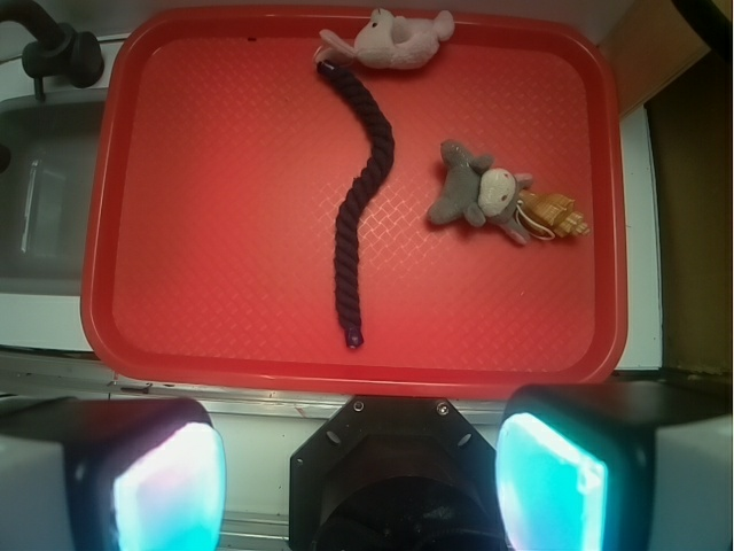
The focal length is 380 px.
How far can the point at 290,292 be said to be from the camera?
0.950ft

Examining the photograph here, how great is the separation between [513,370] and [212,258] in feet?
0.804

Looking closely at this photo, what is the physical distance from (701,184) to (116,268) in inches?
17.92

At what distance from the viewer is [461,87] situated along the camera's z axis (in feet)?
0.997

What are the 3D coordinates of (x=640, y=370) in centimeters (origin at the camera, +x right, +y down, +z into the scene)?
(23.3, 7.1, 28.6)

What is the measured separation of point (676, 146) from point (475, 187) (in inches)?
7.06

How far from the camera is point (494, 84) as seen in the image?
0.997 feet

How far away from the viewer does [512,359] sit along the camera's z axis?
0.282 meters

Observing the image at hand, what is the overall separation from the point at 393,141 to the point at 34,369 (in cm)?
34.6

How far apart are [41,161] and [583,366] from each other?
0.477 m

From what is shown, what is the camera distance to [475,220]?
0.873 feet

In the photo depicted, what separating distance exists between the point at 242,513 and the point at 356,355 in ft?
0.484

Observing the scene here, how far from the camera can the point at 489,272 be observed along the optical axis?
28.8 cm

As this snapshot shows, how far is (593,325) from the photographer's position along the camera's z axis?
283mm

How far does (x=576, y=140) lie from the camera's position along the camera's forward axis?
29.8 centimetres

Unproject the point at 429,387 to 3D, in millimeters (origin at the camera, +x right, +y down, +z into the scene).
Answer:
(58, 76, 270)

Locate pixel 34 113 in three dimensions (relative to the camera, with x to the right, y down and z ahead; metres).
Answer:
(-0.284, -0.152, 0.313)

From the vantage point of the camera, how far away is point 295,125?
0.303 m
